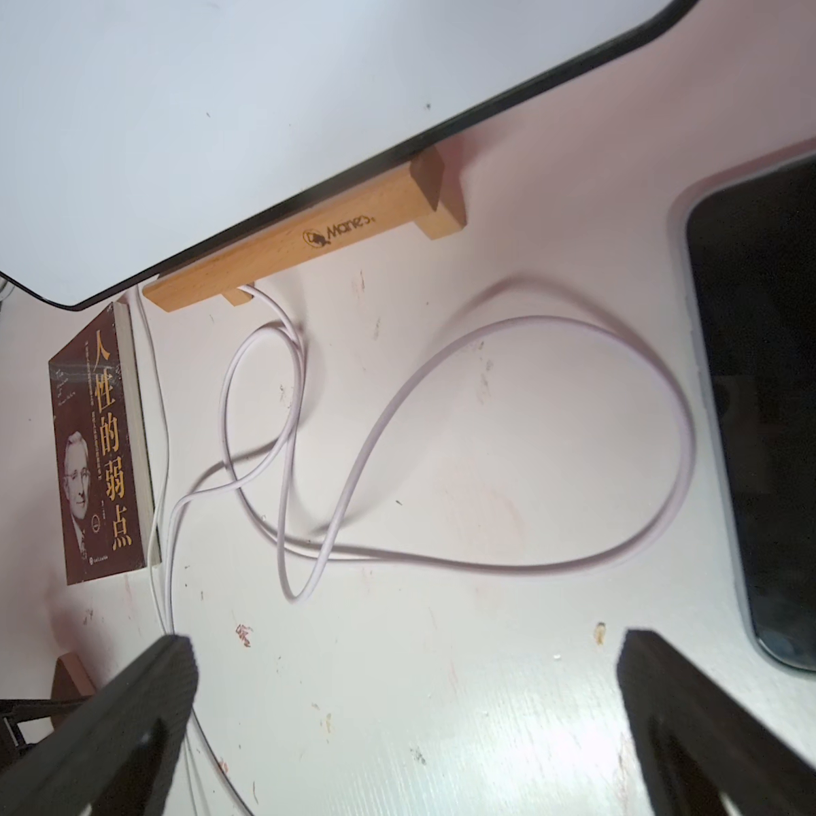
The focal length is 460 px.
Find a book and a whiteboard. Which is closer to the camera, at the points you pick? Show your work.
Book: pixel (103, 466), depth ≈ 39.0 cm
Whiteboard: pixel (88, 137), depth ≈ 20.2 cm
Comparison: 20.2 < 39.0
Closer: whiteboard
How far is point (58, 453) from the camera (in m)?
0.447
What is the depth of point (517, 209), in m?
0.204
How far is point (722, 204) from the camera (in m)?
0.155
